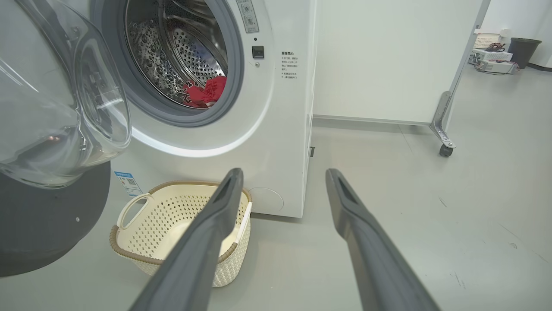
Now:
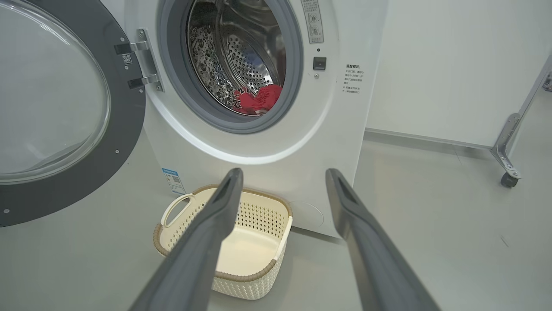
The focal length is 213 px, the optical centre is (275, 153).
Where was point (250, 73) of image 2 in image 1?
[201, 67]
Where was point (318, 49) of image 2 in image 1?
[255, 38]
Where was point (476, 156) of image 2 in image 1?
[418, 132]
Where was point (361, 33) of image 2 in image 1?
[290, 22]
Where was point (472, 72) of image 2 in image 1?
[407, 56]
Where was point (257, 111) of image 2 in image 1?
[207, 104]
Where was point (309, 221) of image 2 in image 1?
[270, 205]
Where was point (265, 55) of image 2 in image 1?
[213, 48]
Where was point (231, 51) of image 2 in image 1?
[178, 45]
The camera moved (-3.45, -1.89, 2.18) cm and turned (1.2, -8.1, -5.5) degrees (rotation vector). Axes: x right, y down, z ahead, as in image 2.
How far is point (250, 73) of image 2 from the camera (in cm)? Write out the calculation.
In image 1: (201, 67)
Lens distortion: small
Corrected for the turn = (201, 67) rotated by (-1.2, 8.1, 5.5) degrees = (242, 70)
Shift in x = 242 - 250 = -8 px, too small to triangulate
Estimated depth ~ 74.4 cm
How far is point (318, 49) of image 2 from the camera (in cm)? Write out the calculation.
In image 1: (255, 38)
Lens distortion: small
Corrected for the turn = (255, 38) rotated by (-1.2, 8.1, 5.5) degrees = (296, 44)
Shift in x = 296 - 318 = -22 px
Pixels from centre = 296 - 275 = 21 px
Depth = (focal length * move right - pixels from centre * move ahead) / shift = (213 * (-3.45) - 21 * 2.18) / (-22) = (-734.85 - 45.78) / (-22) = -780.63 / (-22) = 35.5 cm
